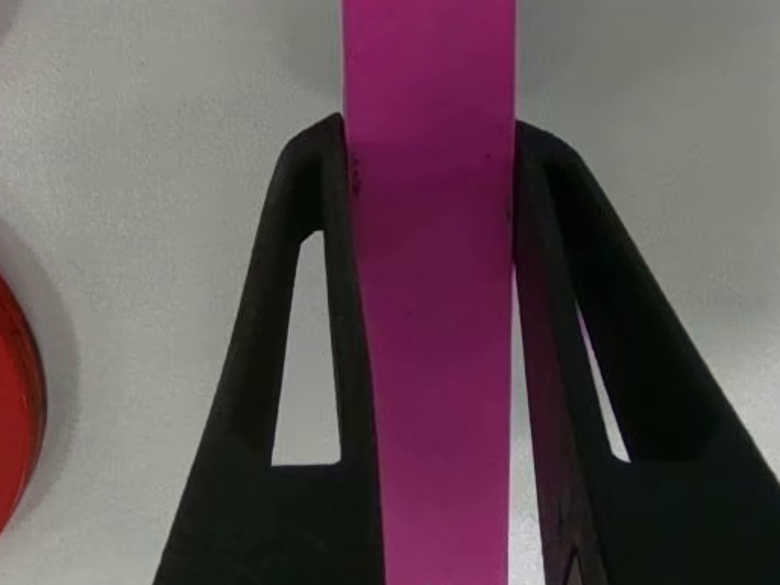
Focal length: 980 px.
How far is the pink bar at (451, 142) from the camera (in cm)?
11.0
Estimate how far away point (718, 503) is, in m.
0.075
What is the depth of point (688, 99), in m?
0.132
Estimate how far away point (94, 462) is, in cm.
15.0
